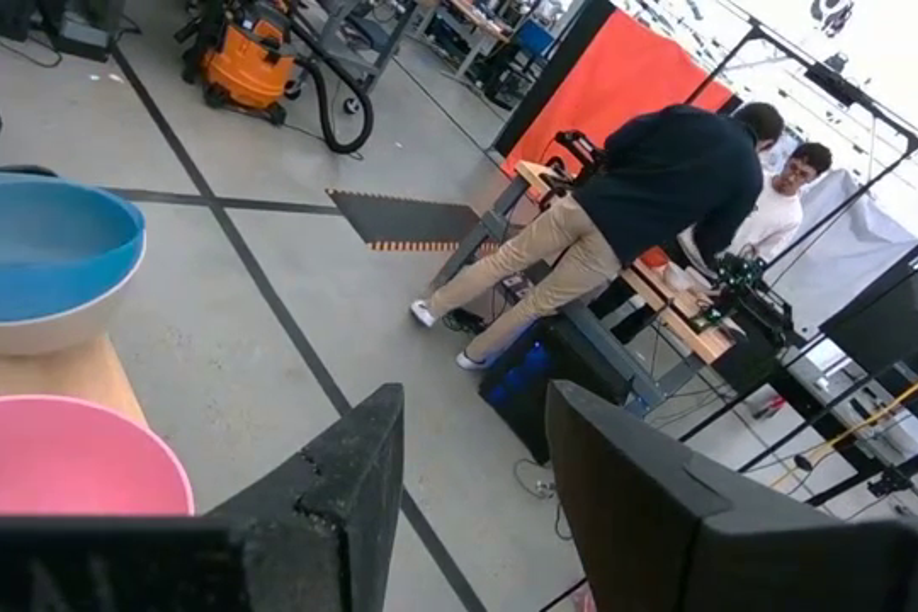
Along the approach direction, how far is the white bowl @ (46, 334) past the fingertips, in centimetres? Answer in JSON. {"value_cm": 26.7}
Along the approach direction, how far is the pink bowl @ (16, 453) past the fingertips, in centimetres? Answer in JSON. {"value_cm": 17.5}
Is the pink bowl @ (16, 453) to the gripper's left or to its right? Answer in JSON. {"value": "left"}
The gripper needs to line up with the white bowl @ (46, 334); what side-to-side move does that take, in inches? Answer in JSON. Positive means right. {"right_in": -11.2}
